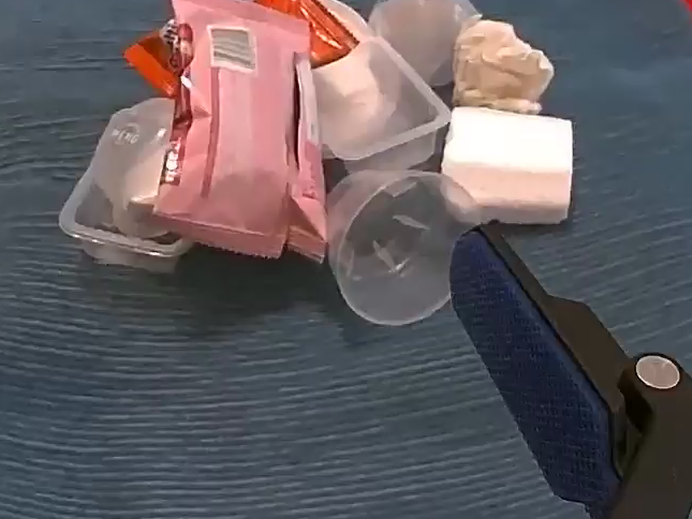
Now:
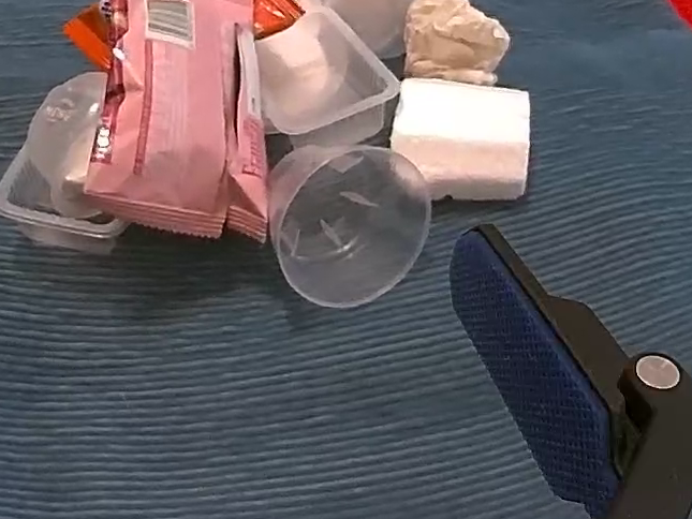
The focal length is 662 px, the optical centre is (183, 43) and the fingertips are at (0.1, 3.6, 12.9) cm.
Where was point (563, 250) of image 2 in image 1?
[605, 270]
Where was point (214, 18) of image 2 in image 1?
[274, 47]
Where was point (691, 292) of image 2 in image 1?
out of view
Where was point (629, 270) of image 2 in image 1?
[667, 290]
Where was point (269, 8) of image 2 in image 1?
[325, 37]
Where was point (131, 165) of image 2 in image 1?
[199, 188]
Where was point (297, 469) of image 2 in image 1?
[352, 478]
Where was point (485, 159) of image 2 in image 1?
[531, 185]
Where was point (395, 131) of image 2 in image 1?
[446, 157]
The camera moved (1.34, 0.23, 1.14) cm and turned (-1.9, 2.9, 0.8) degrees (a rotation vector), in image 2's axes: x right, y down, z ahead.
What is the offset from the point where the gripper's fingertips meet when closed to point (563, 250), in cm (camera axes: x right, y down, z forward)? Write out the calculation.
In image 1: (605, 270)
Lens distortion: too large to triangulate
Depth ~ 23.5 cm
Right of the camera ~ 16.0 cm
Down from the camera ~ 8.7 cm
From the fingertips = (right, down, depth) - fingertips = (16.0, 8.7, 23.5) - (0.1, 3.6, 12.9) = (15.9, 5.1, 10.6) cm
Is that point where the fingertips would close? no
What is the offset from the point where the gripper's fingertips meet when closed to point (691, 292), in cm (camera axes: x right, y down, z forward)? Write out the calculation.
In image 1: out of view, so can't triangulate
Depth ~ 20.4 cm
Right of the camera ~ 21.5 cm
Down from the camera ~ 10.6 cm
From the fingertips = (right, down, depth) - fingertips = (21.5, 10.6, 20.4) - (0.1, 3.6, 12.9) = (21.4, 7.0, 7.5) cm
Is that point where the fingertips would close? no
